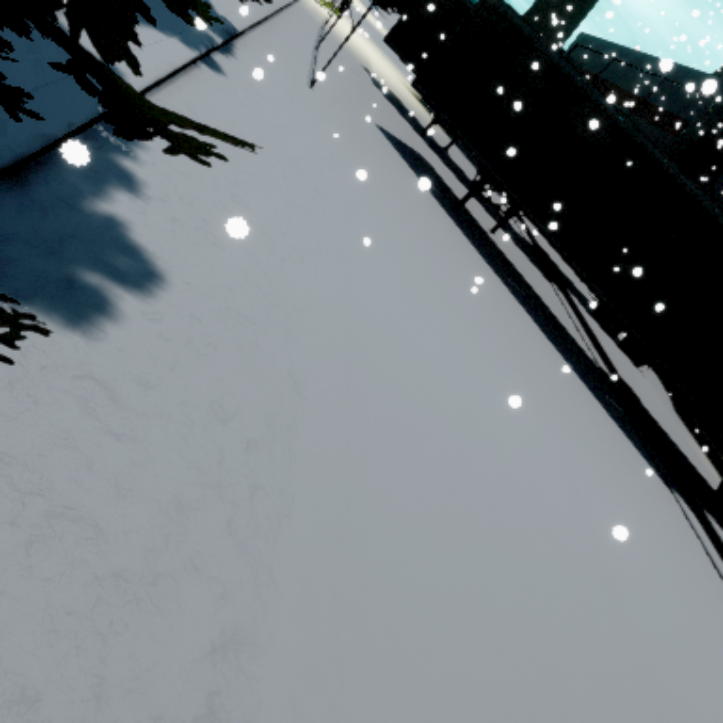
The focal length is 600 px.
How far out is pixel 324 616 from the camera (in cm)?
345

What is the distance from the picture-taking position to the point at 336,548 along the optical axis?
3.89m

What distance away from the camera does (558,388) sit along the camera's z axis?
1068 cm

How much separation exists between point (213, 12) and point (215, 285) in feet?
26.1

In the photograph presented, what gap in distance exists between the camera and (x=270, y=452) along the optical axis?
13.2ft

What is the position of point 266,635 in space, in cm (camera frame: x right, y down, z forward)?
(-47, 140, 310)

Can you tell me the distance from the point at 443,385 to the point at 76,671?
5.19m

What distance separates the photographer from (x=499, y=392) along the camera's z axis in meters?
8.26

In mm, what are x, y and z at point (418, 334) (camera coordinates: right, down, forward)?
(762, -342, 7637)

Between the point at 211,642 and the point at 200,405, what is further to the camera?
the point at 200,405

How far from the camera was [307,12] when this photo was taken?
2133cm

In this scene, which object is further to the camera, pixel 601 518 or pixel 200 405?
pixel 601 518

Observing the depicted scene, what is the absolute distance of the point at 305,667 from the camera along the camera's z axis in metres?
3.14

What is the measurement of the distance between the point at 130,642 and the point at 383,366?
4048mm

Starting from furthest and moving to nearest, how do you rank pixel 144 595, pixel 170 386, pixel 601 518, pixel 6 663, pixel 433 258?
pixel 433 258 > pixel 601 518 > pixel 170 386 > pixel 144 595 > pixel 6 663

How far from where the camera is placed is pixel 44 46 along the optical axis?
5338 mm

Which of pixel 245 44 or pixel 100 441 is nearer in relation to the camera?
pixel 100 441

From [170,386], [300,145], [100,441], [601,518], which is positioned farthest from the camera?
[300,145]

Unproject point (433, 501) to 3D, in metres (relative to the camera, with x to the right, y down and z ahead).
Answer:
(0.64, 1.20, 5.10)

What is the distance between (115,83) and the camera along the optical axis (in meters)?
3.39

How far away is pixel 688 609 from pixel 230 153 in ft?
26.6

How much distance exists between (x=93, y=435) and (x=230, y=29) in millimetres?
9507

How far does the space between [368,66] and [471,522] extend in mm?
21840
